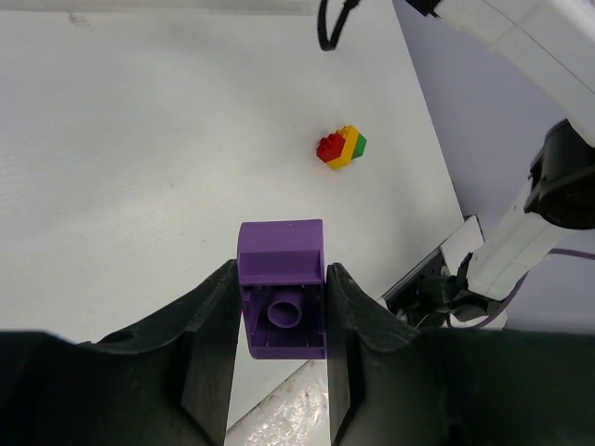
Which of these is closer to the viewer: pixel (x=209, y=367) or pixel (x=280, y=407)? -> pixel (x=209, y=367)
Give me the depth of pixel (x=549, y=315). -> about 79.8 centimeters
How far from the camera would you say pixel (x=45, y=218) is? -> about 30.3 centimeters
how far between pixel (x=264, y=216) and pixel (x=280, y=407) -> about 22.8 centimeters
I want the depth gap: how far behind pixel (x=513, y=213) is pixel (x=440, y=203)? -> about 32.0 centimeters
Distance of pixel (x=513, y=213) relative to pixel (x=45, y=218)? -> about 47.2 centimeters
